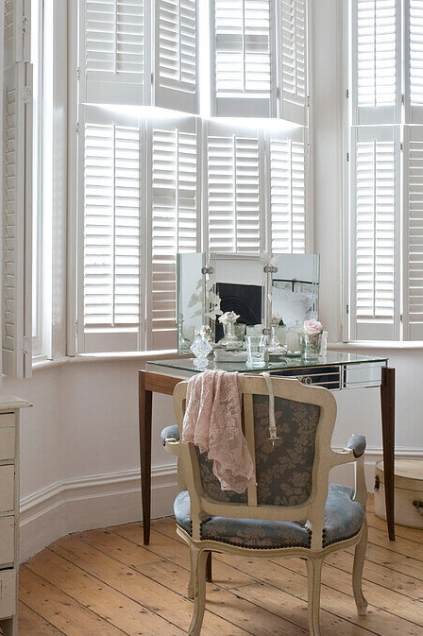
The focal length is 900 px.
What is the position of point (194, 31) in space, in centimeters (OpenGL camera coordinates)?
(-9, 147, -450)

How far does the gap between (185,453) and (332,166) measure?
2.56 metres

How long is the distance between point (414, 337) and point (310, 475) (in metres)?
2.27

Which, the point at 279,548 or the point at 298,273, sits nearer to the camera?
the point at 279,548

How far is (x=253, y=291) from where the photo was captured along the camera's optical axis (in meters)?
4.35

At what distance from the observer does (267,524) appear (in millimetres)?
2914

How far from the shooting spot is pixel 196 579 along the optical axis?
293 cm

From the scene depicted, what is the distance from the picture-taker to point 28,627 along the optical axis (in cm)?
311

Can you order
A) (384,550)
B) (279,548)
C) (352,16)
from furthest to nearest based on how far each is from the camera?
(352,16), (384,550), (279,548)

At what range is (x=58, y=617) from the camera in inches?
126

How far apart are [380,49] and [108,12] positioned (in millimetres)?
1597

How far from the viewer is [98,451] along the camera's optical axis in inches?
170

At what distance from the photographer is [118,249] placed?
4274mm

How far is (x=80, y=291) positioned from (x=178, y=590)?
4.66 feet

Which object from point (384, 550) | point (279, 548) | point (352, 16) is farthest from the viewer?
point (352, 16)

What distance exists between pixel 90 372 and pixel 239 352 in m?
0.71

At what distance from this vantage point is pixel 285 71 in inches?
188

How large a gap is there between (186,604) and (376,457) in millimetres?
1953

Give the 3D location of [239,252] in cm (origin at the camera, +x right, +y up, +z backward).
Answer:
(14, 32, -444)

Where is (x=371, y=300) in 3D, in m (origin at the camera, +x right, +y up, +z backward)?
(0.88, 0.10, -4.98)

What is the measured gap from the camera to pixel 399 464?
467 centimetres

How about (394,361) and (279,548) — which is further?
(394,361)
